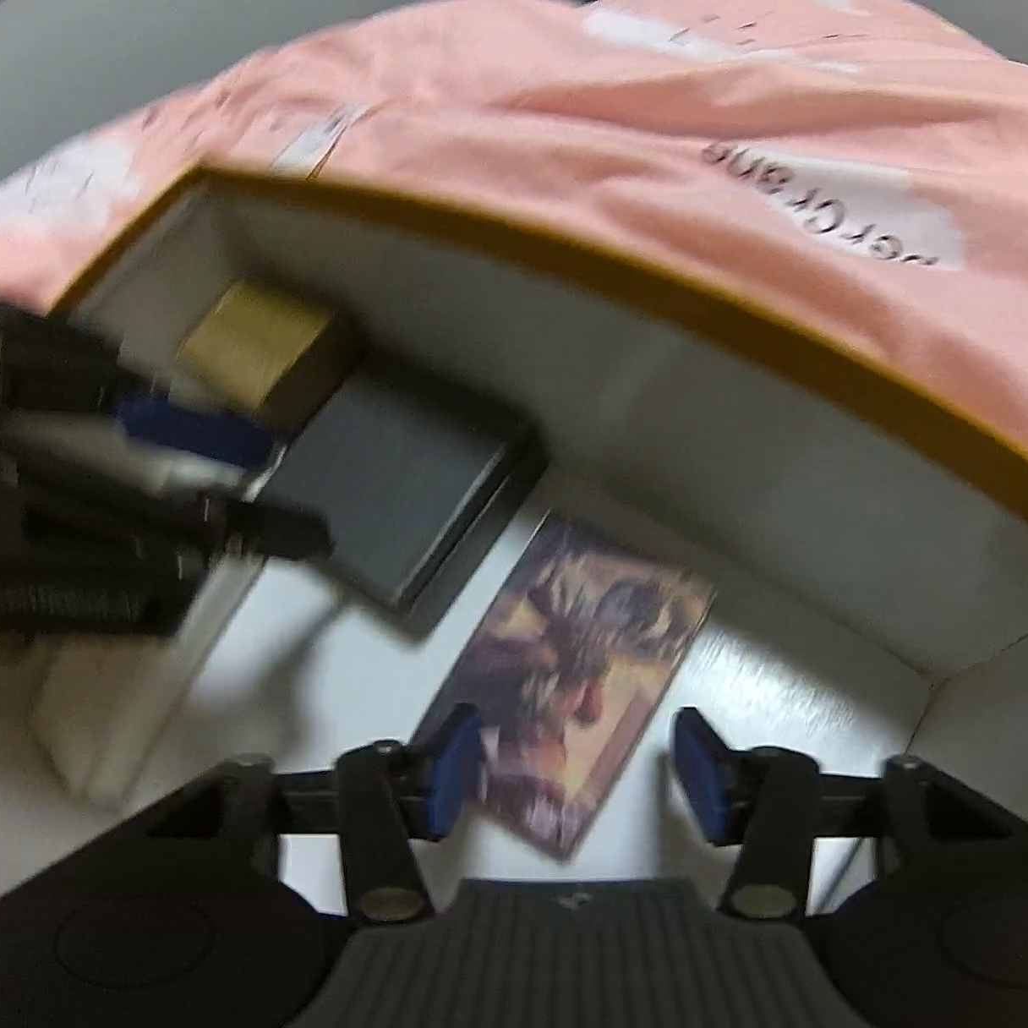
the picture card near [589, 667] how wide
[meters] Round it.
0.06 meters.
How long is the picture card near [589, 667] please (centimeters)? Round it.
9 centimeters.
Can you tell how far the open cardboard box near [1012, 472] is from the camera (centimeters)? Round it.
10 centimeters.
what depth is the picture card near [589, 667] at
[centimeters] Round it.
18 centimeters.
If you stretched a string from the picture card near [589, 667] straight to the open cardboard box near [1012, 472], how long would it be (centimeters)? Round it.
12 centimeters.
